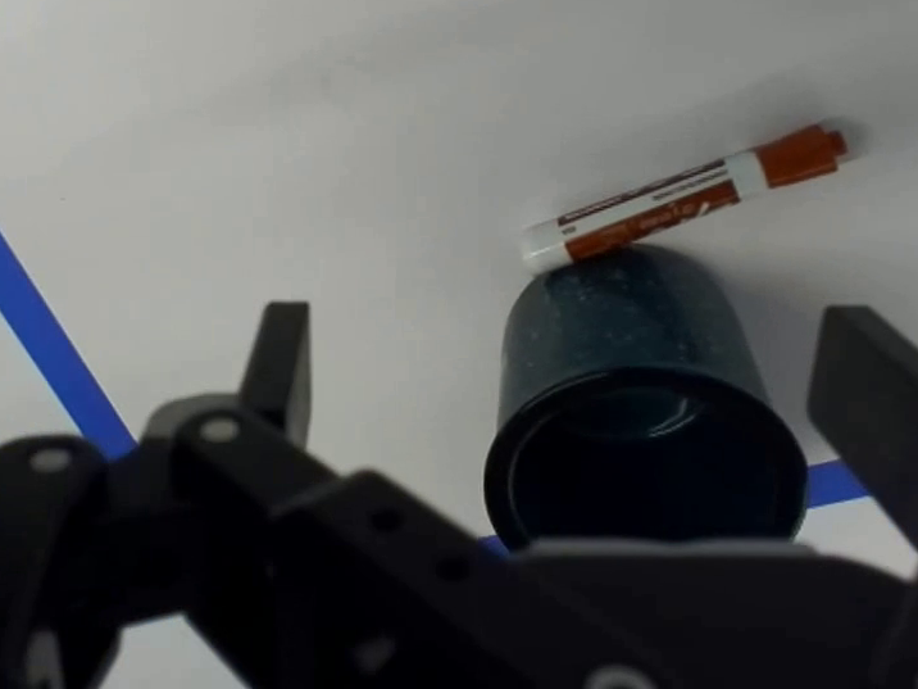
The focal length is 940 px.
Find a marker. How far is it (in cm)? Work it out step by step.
Location: (663, 207)
Edge pixels: (522, 254), (847, 139)
Span in pixels = √((847 − 522)² + (254 − 139)²) = 345 px
Real span ≈ 12.1 cm
Distance from the camera = focal length × real span / span in pixels = 940 × 12.1 / 345 = 33.0 cm
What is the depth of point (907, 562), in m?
0.416
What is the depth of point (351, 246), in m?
0.381
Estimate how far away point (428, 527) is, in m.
0.090
